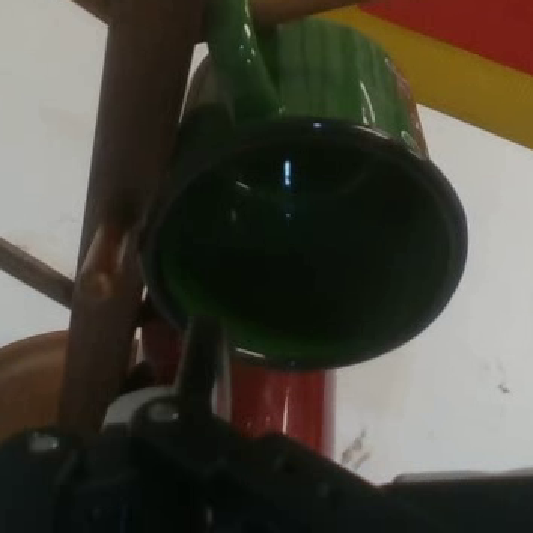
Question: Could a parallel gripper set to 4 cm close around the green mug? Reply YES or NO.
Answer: NO

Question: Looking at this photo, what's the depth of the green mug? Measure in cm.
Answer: 30.7

